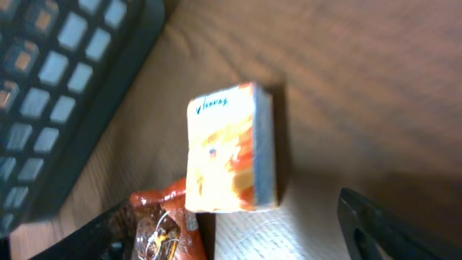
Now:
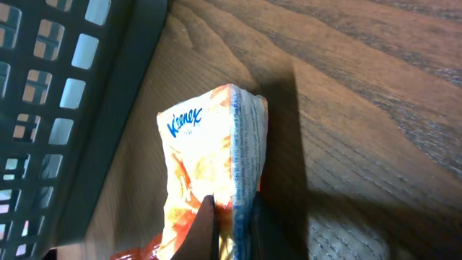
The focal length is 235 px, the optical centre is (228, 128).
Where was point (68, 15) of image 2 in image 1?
[92, 13]
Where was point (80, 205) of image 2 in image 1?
[61, 181]
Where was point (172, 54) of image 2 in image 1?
[170, 56]
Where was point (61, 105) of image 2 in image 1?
[69, 85]
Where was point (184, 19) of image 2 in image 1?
[182, 29]
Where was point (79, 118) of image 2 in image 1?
[79, 101]
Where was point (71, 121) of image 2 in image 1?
[73, 101]
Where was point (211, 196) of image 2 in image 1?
moved
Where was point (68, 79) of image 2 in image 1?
[78, 63]
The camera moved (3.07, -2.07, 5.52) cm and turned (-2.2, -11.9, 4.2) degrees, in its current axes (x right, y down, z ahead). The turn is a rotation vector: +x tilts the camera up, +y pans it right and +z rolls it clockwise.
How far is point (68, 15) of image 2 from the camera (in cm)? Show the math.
Match in image 1: (92, 13)
Lens distortion: small
With the camera's turn undone = (92, 13) rotated by (2.2, 11.9, -4.2) degrees = (142, 21)
Disparity in x = 142 − 68 = 74 px
Pixels from centre = 142 − 228 = -86 px
Depth = (focal length × move right − pixels from centre × move ahead) ÷ disparity = (235 × 3.07 − (-86) × 5.52) ÷ 74 = (721.45 − (-474.72)) ÷ 74 = 1196.17 ÷ 74 = 16.2 cm
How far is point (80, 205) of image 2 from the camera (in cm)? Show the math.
Match in image 1: (61, 181)
Lens distortion: small
With the camera's turn undone = (61, 181) rotated by (2.2, 11.9, -4.2) degrees = (130, 175)
Disparity in x = 130 − 80 = 50 px
Pixels from centre = 130 − 228 = -98 px
Depth = (focal length × move right − pixels from centre × move ahead) ÷ disparity = (235 × 3.07 − (-98) × 5.52) ÷ 50 = (721.45 − (-540.96)) ÷ 50 = 1262.41 ÷ 50 = 25.2 cm
